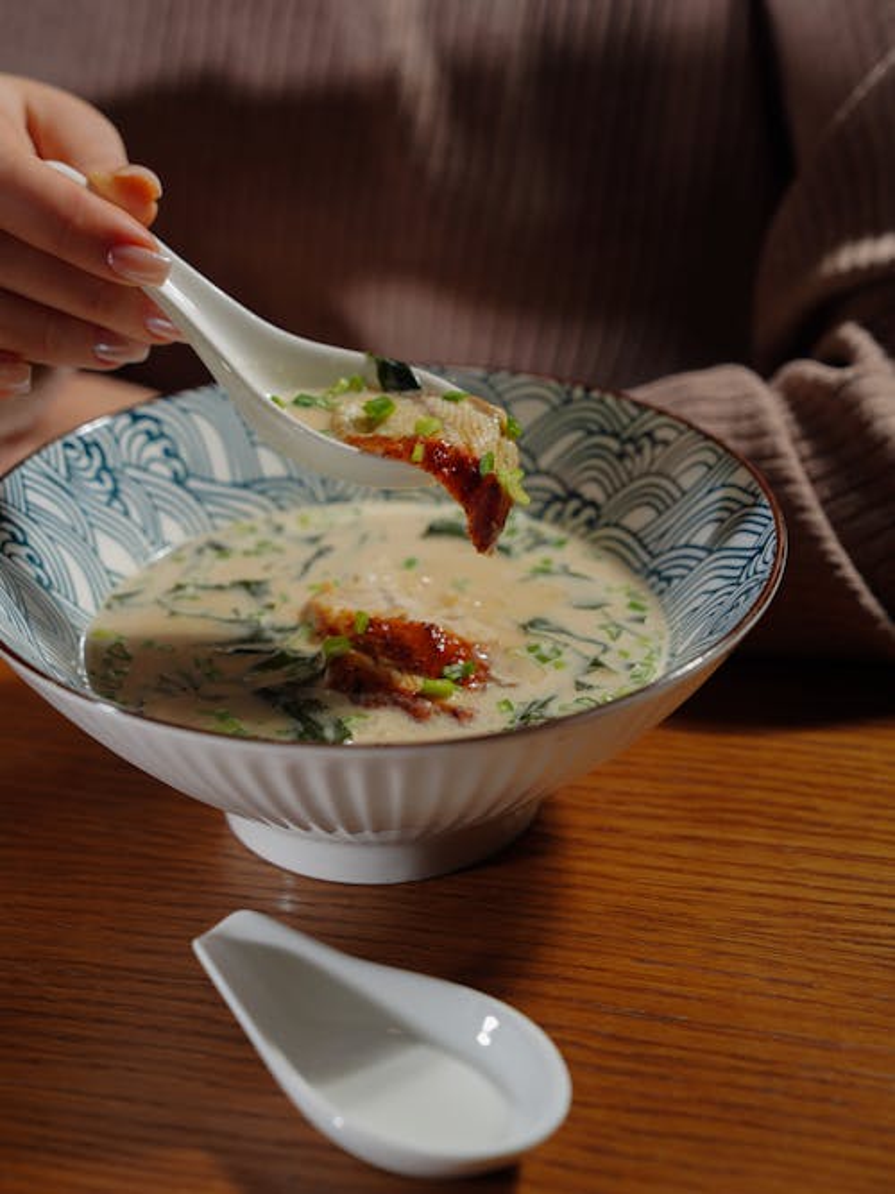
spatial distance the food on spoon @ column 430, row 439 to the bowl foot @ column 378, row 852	103 mm
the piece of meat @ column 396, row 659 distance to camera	492 mm
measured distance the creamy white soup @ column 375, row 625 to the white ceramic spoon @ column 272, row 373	76 mm
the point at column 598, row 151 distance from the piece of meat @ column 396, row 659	294 mm
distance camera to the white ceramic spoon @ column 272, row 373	524 mm
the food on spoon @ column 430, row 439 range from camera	488 mm
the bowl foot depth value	459 mm
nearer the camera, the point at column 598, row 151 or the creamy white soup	The creamy white soup
